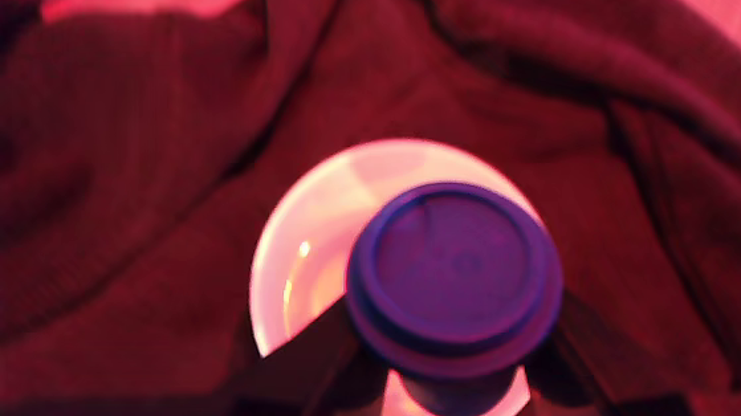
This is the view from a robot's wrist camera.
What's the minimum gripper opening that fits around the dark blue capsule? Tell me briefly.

0.031m or so.

